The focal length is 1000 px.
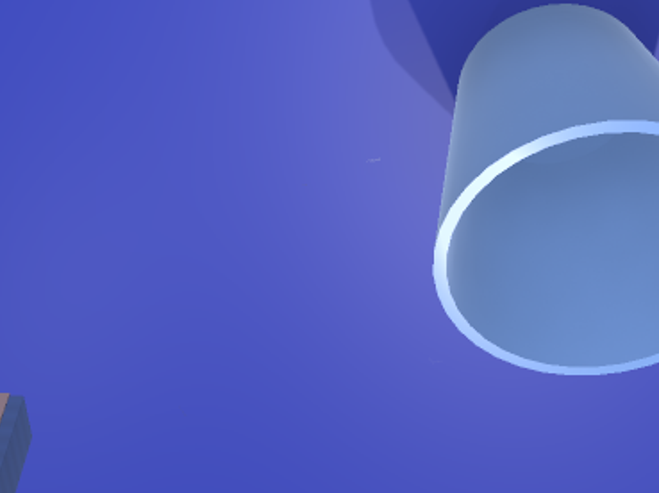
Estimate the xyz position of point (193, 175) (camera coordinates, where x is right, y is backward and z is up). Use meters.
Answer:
(-0.043, -0.313, 0.022)

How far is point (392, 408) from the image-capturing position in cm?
38.1

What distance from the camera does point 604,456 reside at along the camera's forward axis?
0.40 metres

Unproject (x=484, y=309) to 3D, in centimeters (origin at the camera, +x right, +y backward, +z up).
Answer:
(3.9, -25.5, -1.6)

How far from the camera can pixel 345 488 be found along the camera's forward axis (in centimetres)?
41.4

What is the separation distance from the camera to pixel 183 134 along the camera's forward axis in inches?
11.94

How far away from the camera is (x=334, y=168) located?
0.31m

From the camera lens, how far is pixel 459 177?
0.748 feet

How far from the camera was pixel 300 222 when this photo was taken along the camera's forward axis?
32.4 cm

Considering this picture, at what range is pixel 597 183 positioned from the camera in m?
0.29
